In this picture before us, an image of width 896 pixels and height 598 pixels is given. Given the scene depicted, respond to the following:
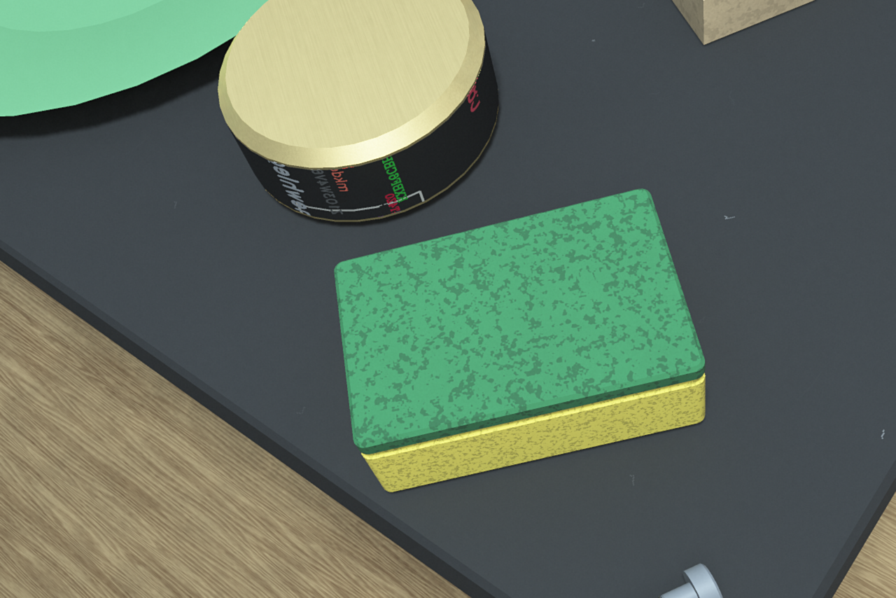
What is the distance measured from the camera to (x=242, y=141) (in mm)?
329

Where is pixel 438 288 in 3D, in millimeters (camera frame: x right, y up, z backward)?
(-2, 3, -286)

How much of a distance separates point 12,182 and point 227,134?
0.08m

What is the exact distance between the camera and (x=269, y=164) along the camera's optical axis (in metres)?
0.33

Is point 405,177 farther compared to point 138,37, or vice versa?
point 138,37

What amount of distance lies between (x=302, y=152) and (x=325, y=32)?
0.153ft

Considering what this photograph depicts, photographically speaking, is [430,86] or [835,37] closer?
[430,86]

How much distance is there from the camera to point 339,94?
326 millimetres

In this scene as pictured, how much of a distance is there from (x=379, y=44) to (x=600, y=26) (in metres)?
0.08

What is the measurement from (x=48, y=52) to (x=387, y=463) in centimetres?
22.4

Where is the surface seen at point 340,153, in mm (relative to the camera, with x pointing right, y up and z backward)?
(-31, 42, -315)

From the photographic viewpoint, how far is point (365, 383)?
10.85 inches

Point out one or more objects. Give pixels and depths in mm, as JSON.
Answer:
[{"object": "can", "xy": [360, 101], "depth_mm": 322}]

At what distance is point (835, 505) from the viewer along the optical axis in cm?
26.8

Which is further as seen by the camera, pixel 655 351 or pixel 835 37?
pixel 835 37

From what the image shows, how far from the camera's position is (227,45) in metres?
0.40

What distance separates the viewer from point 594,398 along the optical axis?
264 mm

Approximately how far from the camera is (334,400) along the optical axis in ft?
1.02
